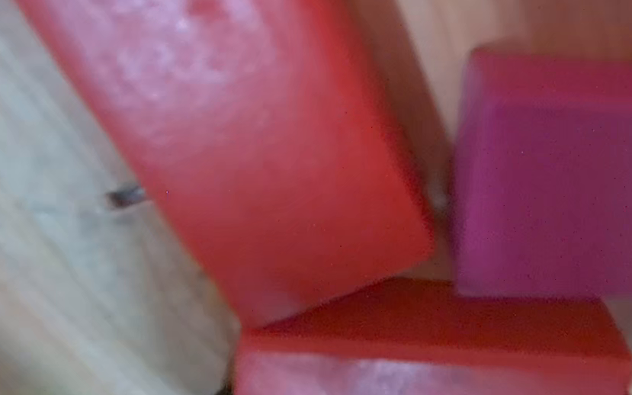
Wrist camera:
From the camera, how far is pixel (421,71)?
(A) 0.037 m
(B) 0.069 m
B
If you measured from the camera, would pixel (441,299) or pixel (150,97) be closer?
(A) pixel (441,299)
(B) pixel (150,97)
B
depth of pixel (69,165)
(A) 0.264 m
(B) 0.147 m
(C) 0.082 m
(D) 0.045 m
C
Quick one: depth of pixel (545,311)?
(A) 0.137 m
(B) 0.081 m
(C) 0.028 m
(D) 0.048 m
B
